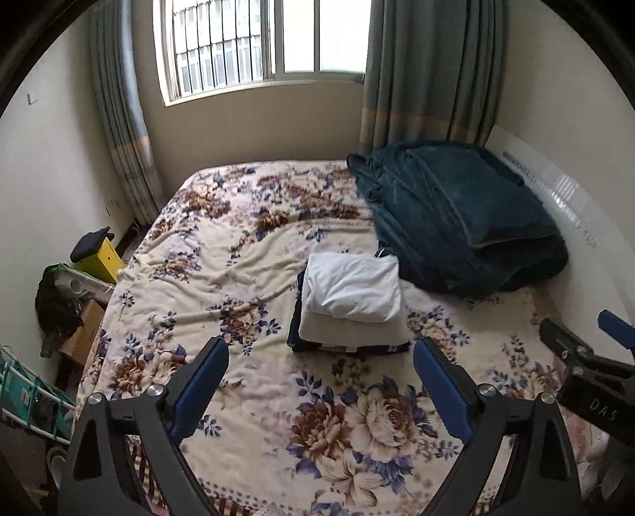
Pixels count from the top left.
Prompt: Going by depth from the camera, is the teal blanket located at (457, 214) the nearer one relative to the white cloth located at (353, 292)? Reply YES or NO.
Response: NO

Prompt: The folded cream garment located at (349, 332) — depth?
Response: 55.8 centimeters

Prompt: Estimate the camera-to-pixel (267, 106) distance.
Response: 125.2 centimeters

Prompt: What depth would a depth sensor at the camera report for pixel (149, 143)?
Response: 123.7 centimeters

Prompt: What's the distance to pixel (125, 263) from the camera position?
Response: 136.8 centimeters

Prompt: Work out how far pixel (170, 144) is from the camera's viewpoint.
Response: 133.4 centimeters

